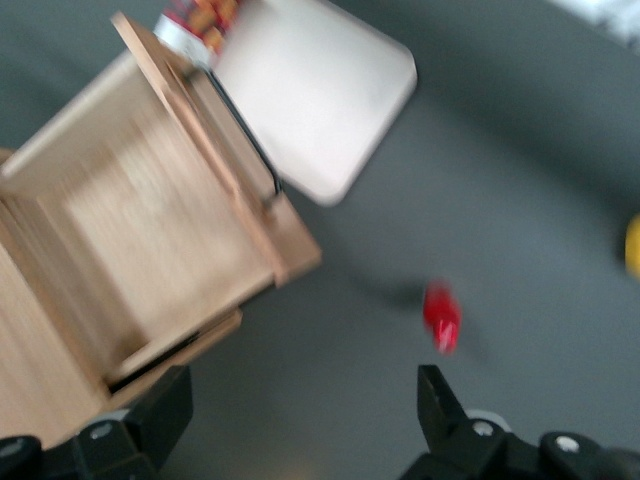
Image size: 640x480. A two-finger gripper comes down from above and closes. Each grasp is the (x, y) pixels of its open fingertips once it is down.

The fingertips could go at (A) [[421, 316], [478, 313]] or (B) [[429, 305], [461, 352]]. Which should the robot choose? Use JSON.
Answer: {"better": "B", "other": "slips"}

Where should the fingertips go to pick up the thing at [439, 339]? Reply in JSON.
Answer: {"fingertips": [[426, 348], [457, 305]]}

